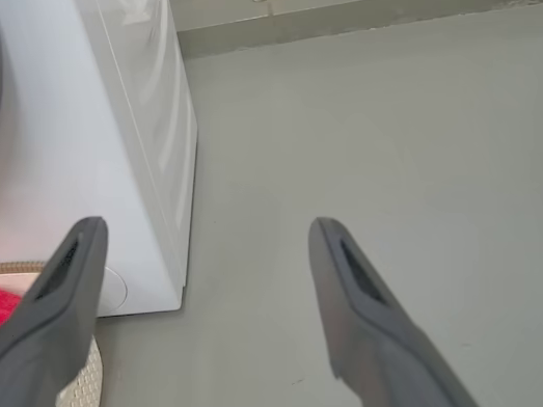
Find out if the spot at pixel 129,326 is farther than 20in from the camera yes
Looking at this photo, what's the depth of the spot at pixel 292,105? Tell me briefly. Roughly 41.2in.
quick q: the spot at pixel 300,14 farther from cam than the spot at pixel 243,185? yes
Out of the spot at pixel 394,157 and the spot at pixel 490,61, which one is the farther away? Tell me briefly. the spot at pixel 490,61
